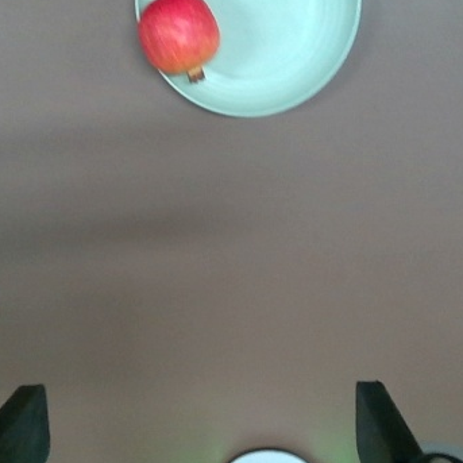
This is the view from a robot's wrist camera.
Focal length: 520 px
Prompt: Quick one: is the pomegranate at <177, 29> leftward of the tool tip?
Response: yes

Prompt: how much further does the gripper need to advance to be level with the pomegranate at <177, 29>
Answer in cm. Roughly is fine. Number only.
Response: 34

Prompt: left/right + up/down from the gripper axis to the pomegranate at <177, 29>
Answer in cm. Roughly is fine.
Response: left 4 / up 18

